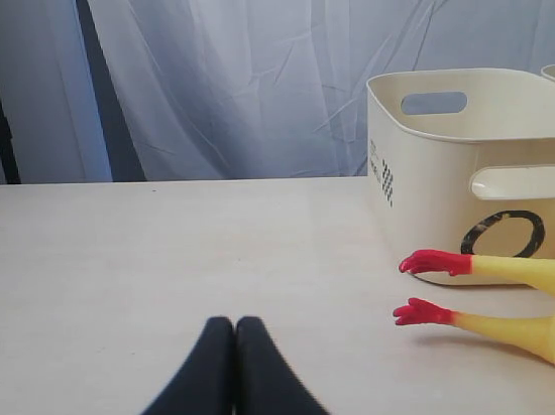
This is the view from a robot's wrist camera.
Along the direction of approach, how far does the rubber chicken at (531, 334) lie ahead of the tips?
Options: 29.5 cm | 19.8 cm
19.8 cm

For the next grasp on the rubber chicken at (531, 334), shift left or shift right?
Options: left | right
right

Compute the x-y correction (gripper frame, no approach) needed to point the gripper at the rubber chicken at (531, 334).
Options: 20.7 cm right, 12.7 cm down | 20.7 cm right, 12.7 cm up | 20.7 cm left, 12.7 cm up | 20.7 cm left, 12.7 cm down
20.7 cm right, 12.7 cm down

